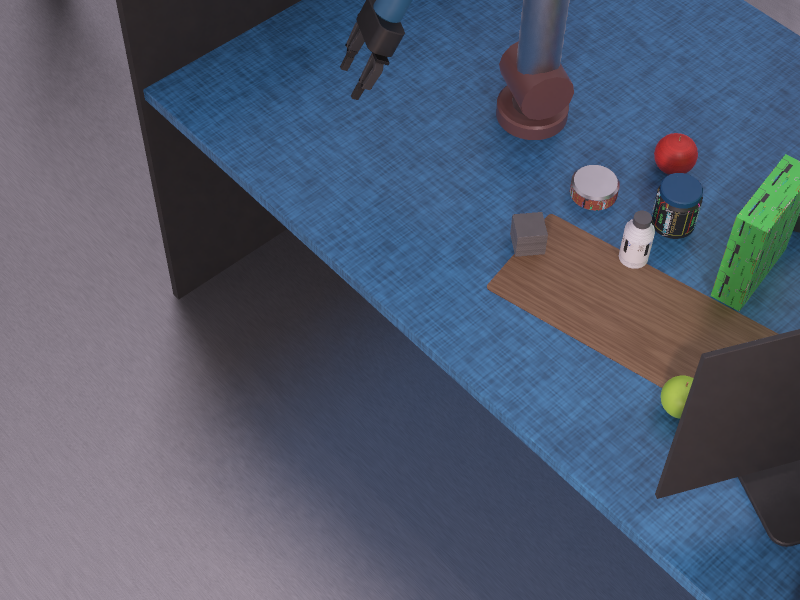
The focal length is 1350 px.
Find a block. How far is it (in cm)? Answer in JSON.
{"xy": [528, 234], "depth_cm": 228.1}
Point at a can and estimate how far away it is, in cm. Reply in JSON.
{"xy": [594, 187], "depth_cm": 237.2}
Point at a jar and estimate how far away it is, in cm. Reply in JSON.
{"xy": [677, 205], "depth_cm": 227.9}
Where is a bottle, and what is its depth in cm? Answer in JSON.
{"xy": [637, 240], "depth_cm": 224.8}
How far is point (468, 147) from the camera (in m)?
2.47
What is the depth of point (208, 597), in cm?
262.6
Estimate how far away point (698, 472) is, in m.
1.89
